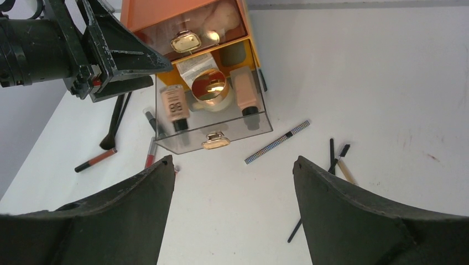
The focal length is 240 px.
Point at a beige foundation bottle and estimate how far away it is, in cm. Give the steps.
Pixel: (173, 96)
Opposite edges: (165, 110), (187, 105)
Size in the image = sqrt((187 - 165)^2 + (110 - 105)^2) = 23 px
True size ≈ 3.4 cm
Distance = focal length * true size / size in the image = 240 * 3.4 / 23 = 35.5 cm
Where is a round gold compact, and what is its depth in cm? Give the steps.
Pixel: (212, 91)
Opposite edges: (201, 73), (223, 109)
Size in the image = sqrt((223 - 201)^2 + (109 - 73)^2) = 42 px
True size ≈ 6.5 cm
Distance = focal length * true size / size in the image = 240 * 6.5 / 42 = 37.1 cm
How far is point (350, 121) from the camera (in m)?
0.396
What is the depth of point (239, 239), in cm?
37.7
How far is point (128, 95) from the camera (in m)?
0.578
